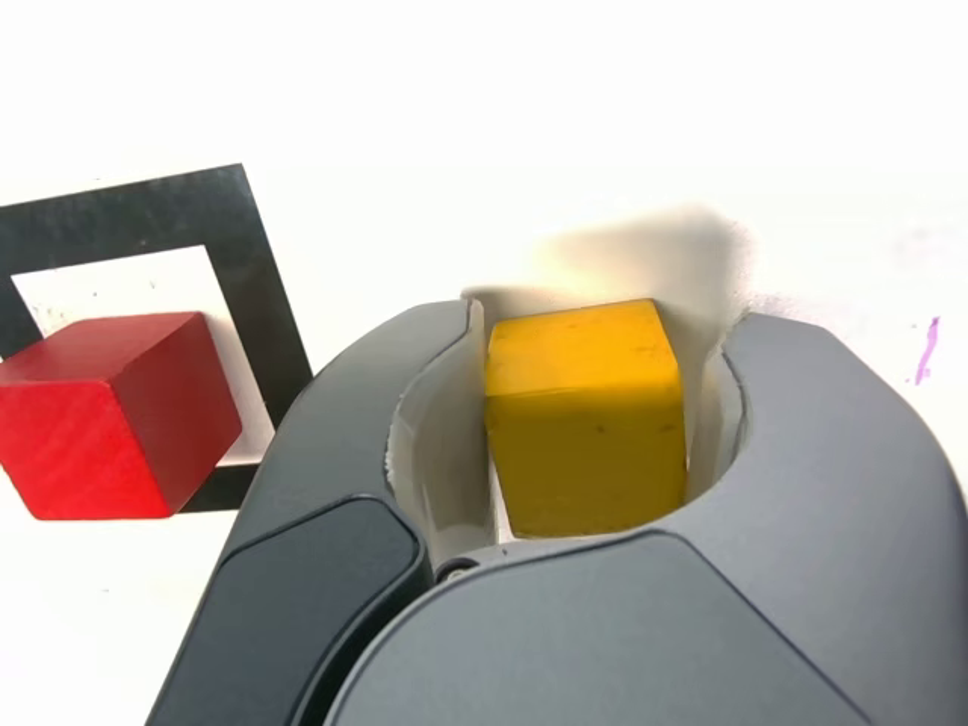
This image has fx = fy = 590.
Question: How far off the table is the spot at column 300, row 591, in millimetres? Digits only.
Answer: 97

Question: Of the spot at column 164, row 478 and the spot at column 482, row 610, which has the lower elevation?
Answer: spot at column 164, row 478

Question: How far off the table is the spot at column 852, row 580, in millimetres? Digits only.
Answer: 97

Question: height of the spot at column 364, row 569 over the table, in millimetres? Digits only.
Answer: 94

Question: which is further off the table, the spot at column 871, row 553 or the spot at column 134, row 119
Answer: spot at column 871, row 553

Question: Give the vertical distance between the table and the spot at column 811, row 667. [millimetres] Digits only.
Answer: 105

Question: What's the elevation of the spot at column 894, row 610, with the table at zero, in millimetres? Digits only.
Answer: 99

